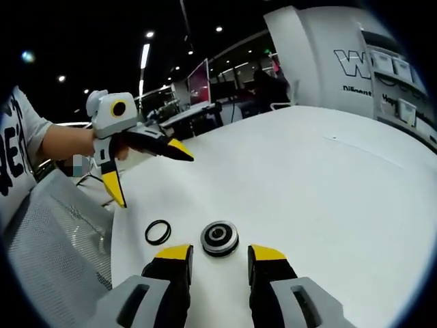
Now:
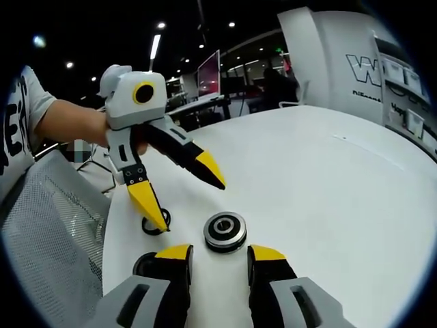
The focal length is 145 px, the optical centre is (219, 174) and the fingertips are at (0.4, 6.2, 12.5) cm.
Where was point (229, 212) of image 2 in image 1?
[222, 220]
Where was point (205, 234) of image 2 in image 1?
[202, 242]
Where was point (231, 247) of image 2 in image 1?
[225, 252]
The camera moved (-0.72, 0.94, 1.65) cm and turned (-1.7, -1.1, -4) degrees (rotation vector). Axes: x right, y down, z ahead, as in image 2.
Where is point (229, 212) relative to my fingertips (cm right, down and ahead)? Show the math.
Same point in image 1: (222, 220)
Lens distortion: small
With the camera's turn undone = (222, 220) rotated by (1.7, 1.1, 4) degrees = (222, 216)
Shift in x = 222 - 229 = -7 px, too small to triangulate
Depth by eye: about 14.7 cm
Right of the camera = (x - centre x) * depth / focal length = (229 - 219) * 14.7 / 145 = 1.0 cm
Down from the camera = (y - centre y) * depth / focal length = (212 - 174) * 14.7 / 145 = 3.9 cm
From the fingertips = (right, down, depth) - fingertips = (1.0, 3.9, 14.7) - (0.4, 6.2, 12.5) = (0.6, -2.3, 2.2) cm
If I closed now, would that point be between the fingertips? no
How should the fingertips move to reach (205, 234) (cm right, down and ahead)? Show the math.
Same point in image 1: (202, 242)
Lens distortion: small
With the camera's turn undone = (202, 242) rotated by (1.7, 1.1, 4) degrees = (201, 235)
Shift in x = 201 - 205 = -4 px, too small to triangulate
Depth by eye: about 13.1 cm
Right of the camera: about -1.3 cm
Down from the camera: about 5.8 cm
From the fingertips = (right, down, depth) - fingertips = (-1.3, 5.8, 13.1) - (0.4, 6.2, 12.5) = (-1.7, -0.4, 0.6) cm
If I closed now, would that point be between the fingertips? maybe
